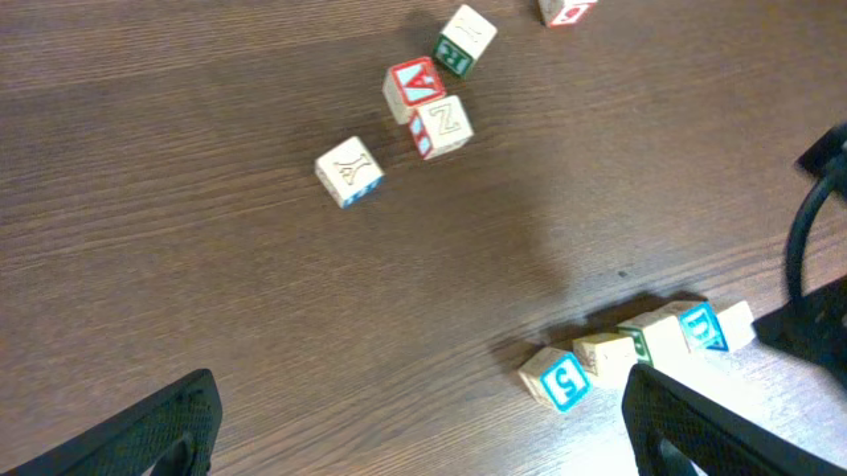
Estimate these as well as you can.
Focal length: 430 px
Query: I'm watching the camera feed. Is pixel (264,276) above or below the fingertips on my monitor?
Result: above
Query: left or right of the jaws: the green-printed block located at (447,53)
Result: right
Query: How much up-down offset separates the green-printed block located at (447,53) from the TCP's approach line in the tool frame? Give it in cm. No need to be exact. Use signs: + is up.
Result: 6
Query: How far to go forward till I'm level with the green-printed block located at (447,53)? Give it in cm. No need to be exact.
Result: 26
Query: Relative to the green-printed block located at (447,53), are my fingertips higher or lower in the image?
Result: lower
